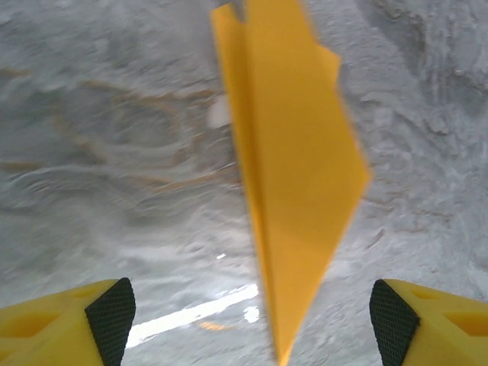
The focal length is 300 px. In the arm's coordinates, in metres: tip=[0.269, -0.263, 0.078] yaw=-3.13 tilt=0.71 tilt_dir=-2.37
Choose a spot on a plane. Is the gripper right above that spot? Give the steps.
Plane: at (294, 168)
Where the gripper would land: (183, 256)
Error right in the picture ≈ 0.066 m
Error up in the picture ≈ 0.046 m
Picture right, in the arm's axes = (cos(yaw), sin(yaw)) = (cos(-3.13), sin(-3.13)) = (-1.000, -0.012)
Picture up, in the arm's axes = (-sin(yaw), cos(yaw)) = (0.012, -1.000)
Move = error right × picture right + error up × picture up = 0.066 × (-1.000, -0.012) + 0.046 × (0.012, -1.000) = (-0.065, -0.047) m
Target = tip + move = (0.269, -0.263) + (-0.065, -0.047) = (0.204, -0.310) m
Distance to move = √((-0.065)² + (-0.047)²) = 0.080 m
Lined up (within 0.02 m)? 0.080 ≥ 0.02, so no
